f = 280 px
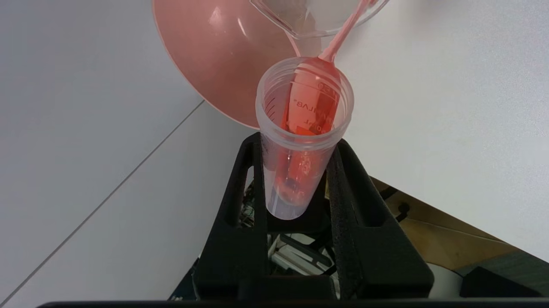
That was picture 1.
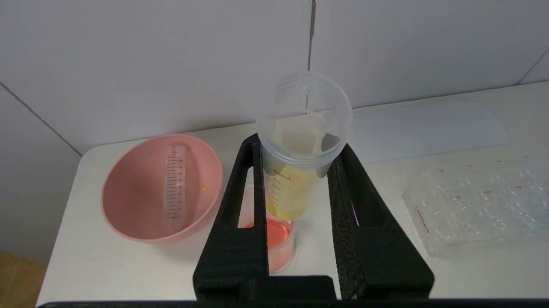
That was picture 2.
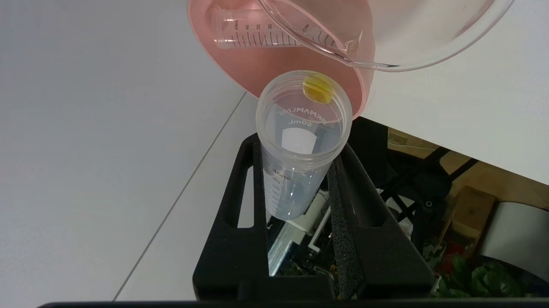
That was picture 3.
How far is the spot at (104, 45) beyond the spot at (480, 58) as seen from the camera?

3.4cm

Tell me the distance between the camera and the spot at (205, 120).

38.5cm

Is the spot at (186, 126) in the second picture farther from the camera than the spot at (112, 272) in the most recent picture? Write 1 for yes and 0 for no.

1

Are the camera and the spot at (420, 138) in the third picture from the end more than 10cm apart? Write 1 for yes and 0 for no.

1

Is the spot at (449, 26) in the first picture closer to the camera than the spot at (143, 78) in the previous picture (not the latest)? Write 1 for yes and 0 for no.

1

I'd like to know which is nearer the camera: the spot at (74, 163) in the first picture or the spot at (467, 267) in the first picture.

the spot at (74, 163) in the first picture

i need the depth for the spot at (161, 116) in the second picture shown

44.0cm

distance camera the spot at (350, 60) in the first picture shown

25.0cm

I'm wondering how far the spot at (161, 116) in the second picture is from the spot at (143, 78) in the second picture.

7.6cm

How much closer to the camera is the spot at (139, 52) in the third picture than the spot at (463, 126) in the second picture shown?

18.9cm

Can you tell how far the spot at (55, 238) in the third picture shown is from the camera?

26.9cm

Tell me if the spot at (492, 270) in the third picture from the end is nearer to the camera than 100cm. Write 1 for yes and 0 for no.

0

